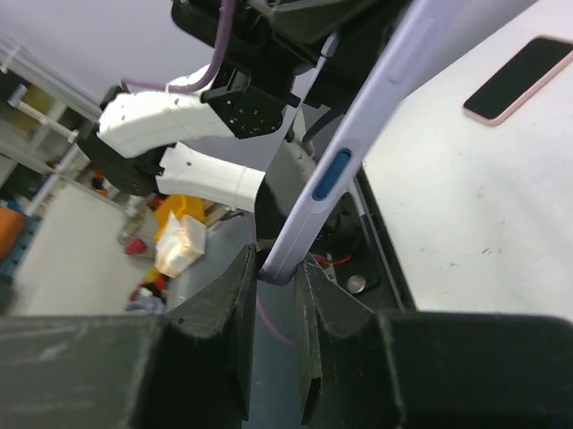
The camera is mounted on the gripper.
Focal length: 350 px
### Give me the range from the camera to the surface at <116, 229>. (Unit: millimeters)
roughly 2781 mm

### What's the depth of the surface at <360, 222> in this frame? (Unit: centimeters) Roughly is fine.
roughly 60 cm

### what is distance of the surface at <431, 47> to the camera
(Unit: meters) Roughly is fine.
roughly 0.09 m

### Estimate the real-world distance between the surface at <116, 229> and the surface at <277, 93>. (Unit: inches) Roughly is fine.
roughly 111 in

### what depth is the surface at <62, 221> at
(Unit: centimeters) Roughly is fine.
roughly 249 cm

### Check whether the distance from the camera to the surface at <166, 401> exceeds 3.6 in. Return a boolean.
false

